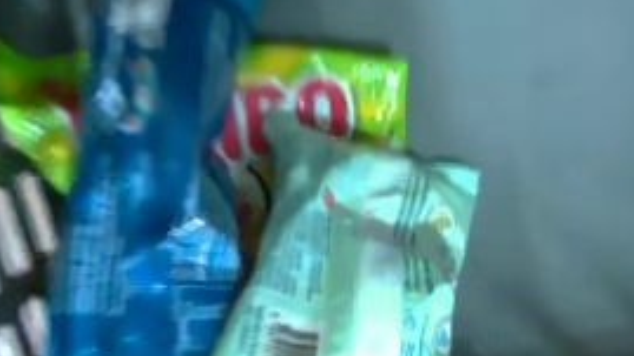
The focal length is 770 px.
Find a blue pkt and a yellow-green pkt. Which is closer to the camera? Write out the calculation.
Blue pkt: pixel (130, 203), depth ≈ 20.6 cm
Yellow-green pkt: pixel (309, 93), depth ≈ 25.7 cm
Comparison: 20.6 < 25.7
Closer: blue pkt
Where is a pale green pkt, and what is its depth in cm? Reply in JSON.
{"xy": [333, 333], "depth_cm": 20.6}
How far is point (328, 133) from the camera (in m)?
0.257
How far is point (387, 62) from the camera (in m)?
0.261
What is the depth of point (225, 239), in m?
0.211
